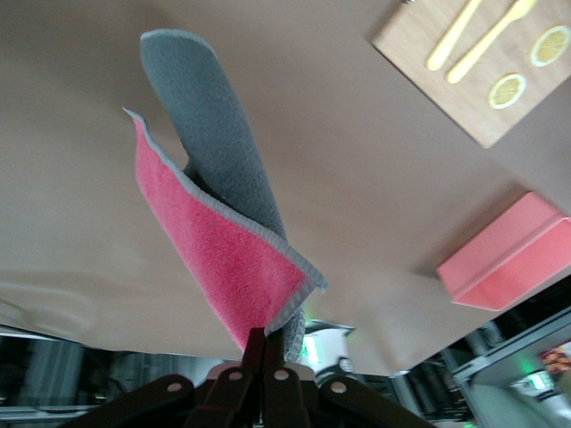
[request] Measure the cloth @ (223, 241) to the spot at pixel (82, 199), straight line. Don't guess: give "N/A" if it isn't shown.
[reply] 46.9 cm.
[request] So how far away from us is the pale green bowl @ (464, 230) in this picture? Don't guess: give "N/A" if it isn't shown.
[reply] N/A
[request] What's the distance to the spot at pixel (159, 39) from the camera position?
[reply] 20.3 cm.
